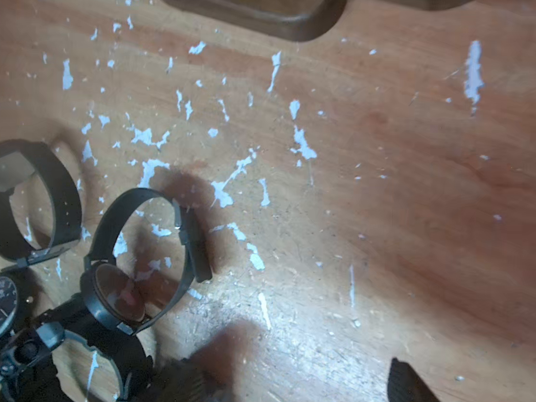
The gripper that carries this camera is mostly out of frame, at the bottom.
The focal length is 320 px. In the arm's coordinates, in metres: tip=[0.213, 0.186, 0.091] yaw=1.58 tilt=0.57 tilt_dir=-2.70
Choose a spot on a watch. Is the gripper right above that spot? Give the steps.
Watch: pixel (5, 164)
Spot straight below the gripper: (337, 309)
Gap right in the image ≈ -0.201 m
Gap up in the image ≈ 0.075 m
Image right, in the arm's axes = (cos(yaw), sin(yaw)) = (cos(1.58), sin(1.58)) = (-0.009, 1.000)
Image up, in the arm's axes = (-sin(yaw), cos(yaw)) = (-1.000, -0.009)
Move = gap right × image right + gap up × image up = -0.201 × (-0.009, 1.000) + 0.075 × (-1.000, -0.009) = (-0.073, -0.202) m
New position = tip + move = (0.213, 0.186) + (-0.073, -0.202) = (0.140, -0.016) m
Length of the move = √((-0.073)² + (-0.202)²) = 0.215 m
Lined up (within 0.02 m)? 0.215 ≥ 0.02, so no
